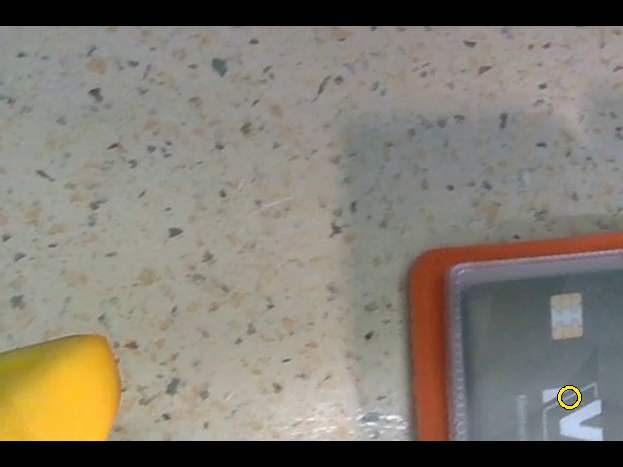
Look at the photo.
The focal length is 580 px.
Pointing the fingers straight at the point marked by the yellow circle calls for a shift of 4.3 cm to the right and 4.5 cm down.
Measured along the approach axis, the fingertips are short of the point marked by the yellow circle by 3.4 cm.
